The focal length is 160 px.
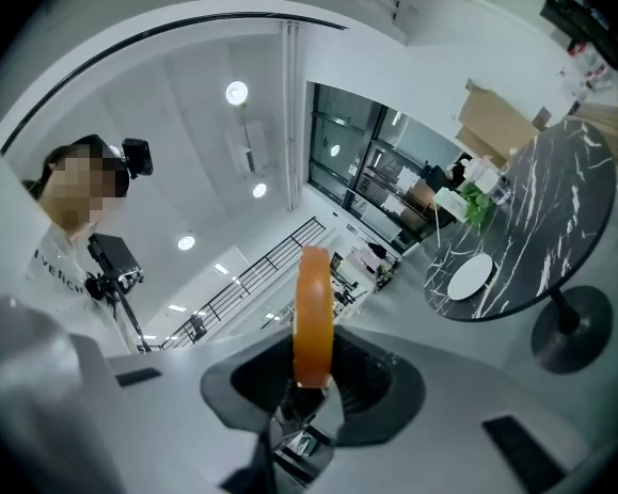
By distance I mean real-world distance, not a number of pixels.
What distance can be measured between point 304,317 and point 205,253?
6.223 metres

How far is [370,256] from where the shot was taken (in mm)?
4791

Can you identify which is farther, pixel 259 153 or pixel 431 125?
pixel 259 153

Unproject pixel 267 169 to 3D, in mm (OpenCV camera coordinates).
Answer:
(-1376, -2563, 4939)

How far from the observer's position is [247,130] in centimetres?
356.8

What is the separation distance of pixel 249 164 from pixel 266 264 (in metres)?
3.182

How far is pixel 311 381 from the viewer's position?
0.275 feet

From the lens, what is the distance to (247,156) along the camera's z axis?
11.997 ft

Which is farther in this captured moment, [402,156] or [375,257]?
[375,257]

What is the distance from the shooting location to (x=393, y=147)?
3.082 m

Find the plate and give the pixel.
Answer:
[470, 276]

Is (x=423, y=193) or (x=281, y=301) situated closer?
(x=423, y=193)

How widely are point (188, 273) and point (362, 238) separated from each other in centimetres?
615.8

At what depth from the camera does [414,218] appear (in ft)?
12.270

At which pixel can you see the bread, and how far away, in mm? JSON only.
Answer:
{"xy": [313, 318], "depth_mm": 84}

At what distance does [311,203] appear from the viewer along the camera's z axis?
6.034m

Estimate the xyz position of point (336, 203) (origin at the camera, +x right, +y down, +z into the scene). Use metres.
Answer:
(0.969, -1.535, 5.496)

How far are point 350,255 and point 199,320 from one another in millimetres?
5694

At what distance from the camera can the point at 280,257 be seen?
18.171 feet
